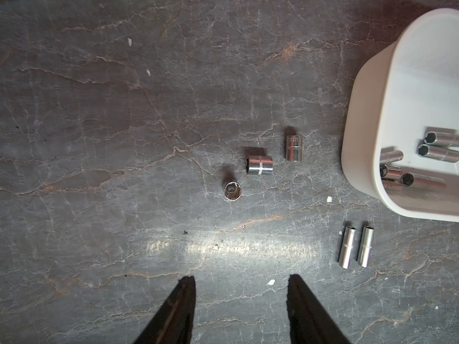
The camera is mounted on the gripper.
In the image from the wrist camera, what shift lines the gripper up on the box located at [360, 121]?
Options: 11.7cm to the right, 4.3cm down | 11.7cm to the right, 4.3cm up | 11.7cm to the left, 4.3cm up | 11.7cm to the left, 4.3cm down
Answer: 11.7cm to the right, 4.3cm up
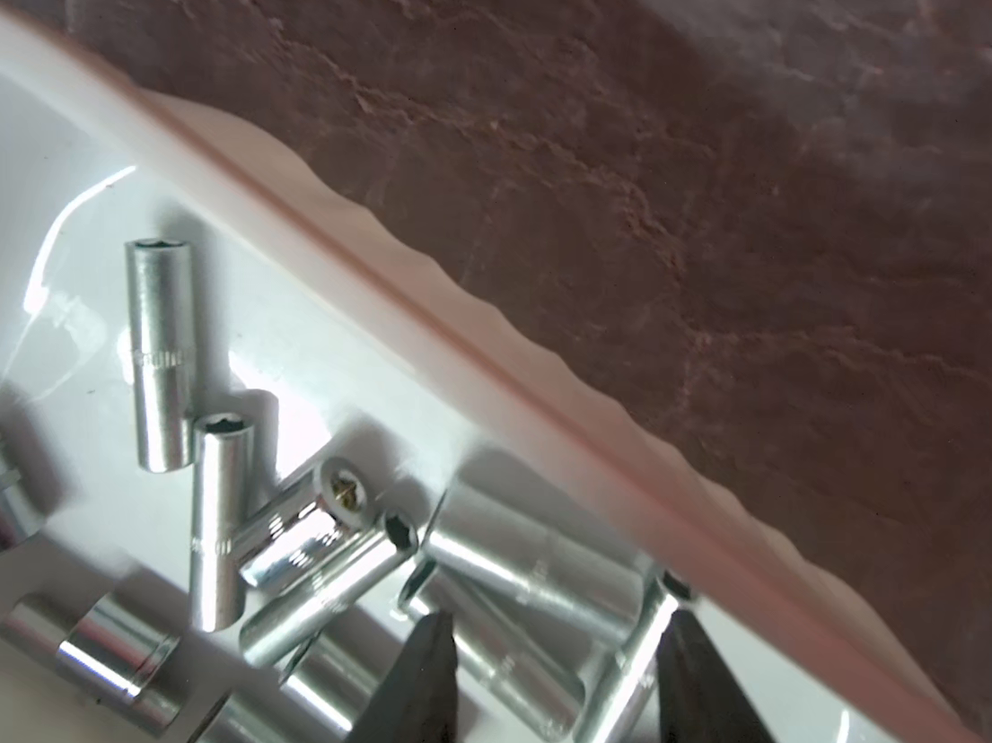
In the image from the wrist camera, what shift lines the gripper up on the socket located at [507, 654]?
Options: 1.0cm to the left, 4.1cm up | 1.0cm to the left, 4.1cm down
Answer: 1.0cm to the left, 4.1cm down
